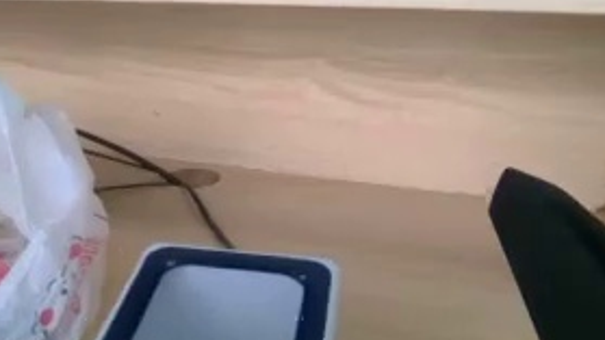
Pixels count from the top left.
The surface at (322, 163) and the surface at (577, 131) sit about 7.7 in from each other.
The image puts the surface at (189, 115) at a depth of 25.6 in.
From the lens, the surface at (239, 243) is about 20.0 in away.
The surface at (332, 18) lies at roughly 23.3 in from the camera.
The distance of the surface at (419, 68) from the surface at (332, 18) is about 3.1 in.
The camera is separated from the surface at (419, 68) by 23.2 in.
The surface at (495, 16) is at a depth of 22.1 in.
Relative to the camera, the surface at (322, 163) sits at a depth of 25.0 in.
